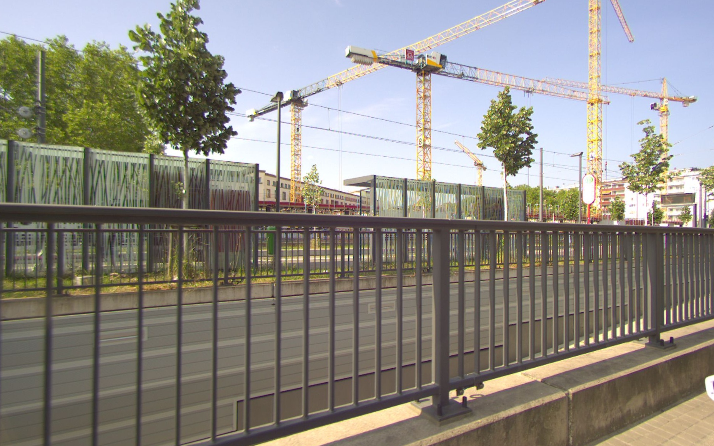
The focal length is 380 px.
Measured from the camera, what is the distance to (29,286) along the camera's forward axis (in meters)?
5.66

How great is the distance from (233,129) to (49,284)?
455cm

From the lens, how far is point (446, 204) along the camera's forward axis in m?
13.2

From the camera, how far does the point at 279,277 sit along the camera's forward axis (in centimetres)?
766

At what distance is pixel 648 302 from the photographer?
10.6 ft

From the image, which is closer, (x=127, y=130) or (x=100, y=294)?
(x=100, y=294)

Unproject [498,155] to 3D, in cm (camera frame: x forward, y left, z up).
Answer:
(1297, -484, 222)

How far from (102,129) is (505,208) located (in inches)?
1256

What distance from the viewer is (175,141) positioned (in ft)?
25.2

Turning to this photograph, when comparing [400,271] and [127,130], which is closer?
[400,271]

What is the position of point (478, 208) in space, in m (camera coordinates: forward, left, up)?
(14.07, -4.50, 0.54)

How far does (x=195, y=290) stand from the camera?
663 cm

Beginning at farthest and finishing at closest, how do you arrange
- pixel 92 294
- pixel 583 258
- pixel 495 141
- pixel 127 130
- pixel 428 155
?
pixel 428 155 → pixel 127 130 → pixel 495 141 → pixel 92 294 → pixel 583 258

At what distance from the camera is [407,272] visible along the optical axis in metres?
9.00

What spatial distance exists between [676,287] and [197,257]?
8.84 metres

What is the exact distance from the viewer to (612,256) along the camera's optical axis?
2956mm

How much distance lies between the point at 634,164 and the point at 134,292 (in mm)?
20983

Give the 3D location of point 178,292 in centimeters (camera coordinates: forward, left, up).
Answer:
(654, 309, -116)

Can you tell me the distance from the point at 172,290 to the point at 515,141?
11.1 m

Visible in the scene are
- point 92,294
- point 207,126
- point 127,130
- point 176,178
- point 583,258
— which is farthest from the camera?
point 127,130

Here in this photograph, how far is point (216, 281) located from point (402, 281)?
417cm

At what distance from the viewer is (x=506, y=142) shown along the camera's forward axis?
39.6 feet

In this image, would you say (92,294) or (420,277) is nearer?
(92,294)
